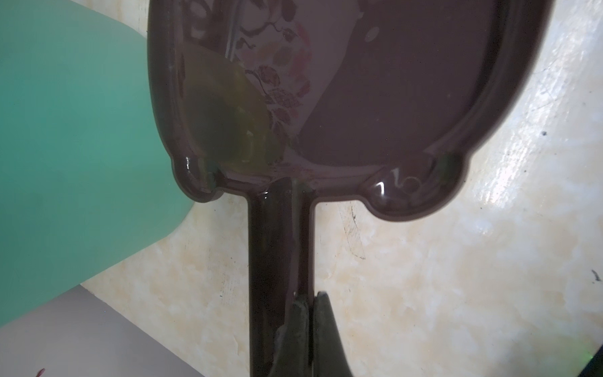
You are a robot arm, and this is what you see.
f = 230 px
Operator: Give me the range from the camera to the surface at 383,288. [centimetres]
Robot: Its depth is about 20.2cm.
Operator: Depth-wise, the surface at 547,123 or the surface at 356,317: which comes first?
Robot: The surface at 547,123.
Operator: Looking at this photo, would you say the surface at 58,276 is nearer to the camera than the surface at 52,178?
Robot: No
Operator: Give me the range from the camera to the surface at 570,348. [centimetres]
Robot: The camera is 15.9cm from the surface at 570,348.
